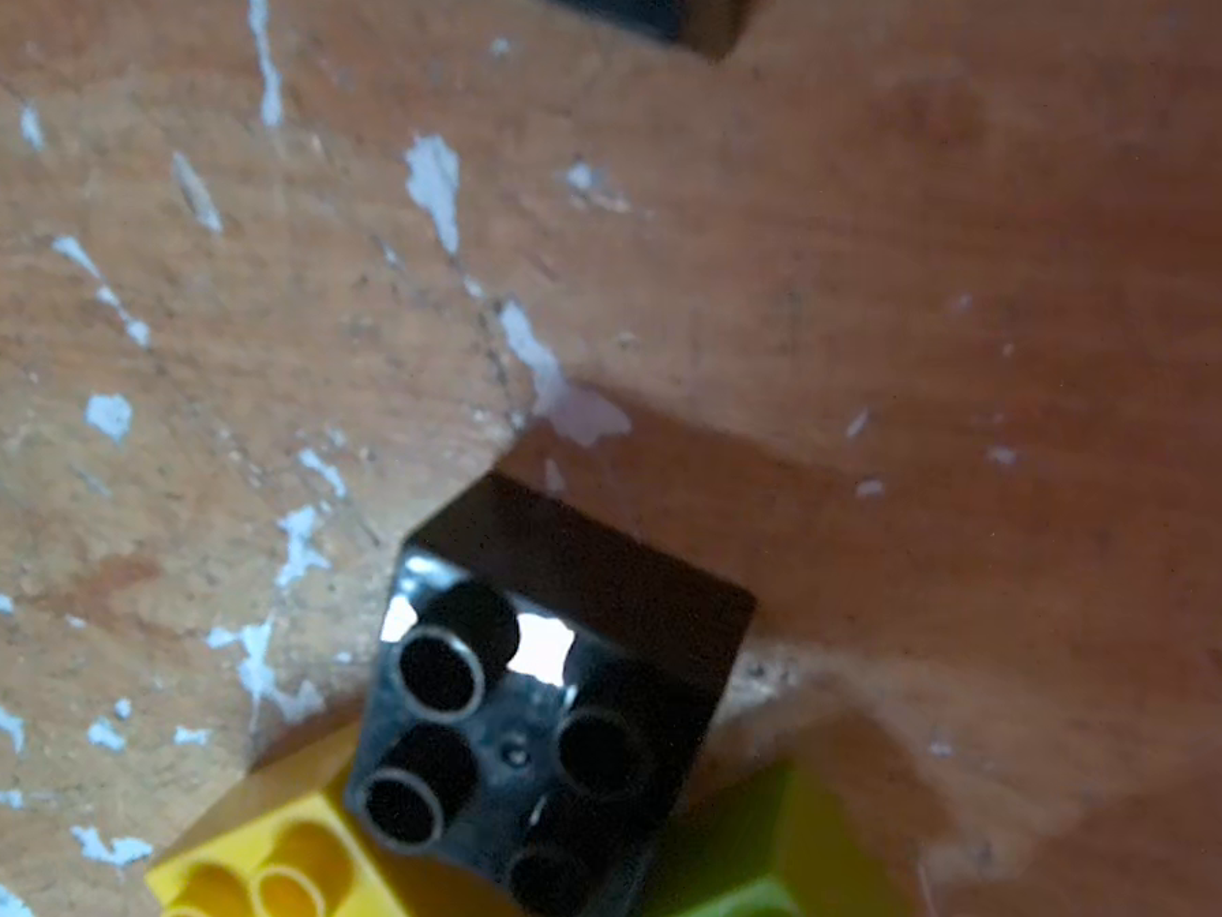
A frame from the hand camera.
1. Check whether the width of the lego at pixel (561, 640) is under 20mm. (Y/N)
N.
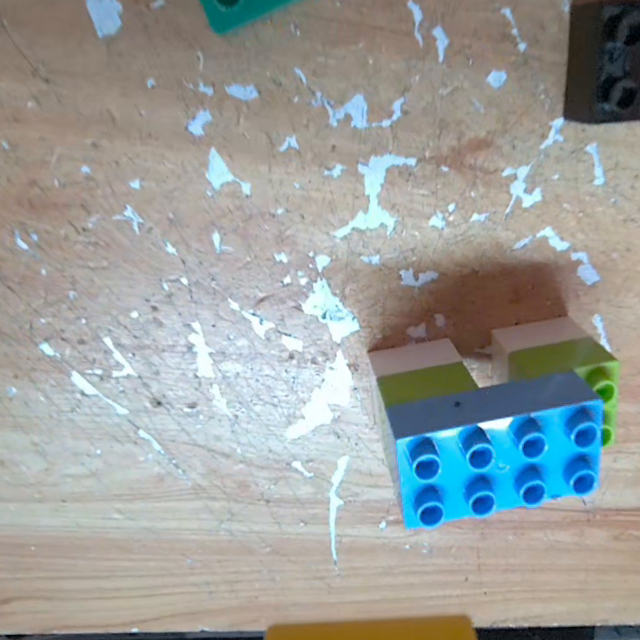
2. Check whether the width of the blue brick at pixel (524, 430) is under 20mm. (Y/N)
N.
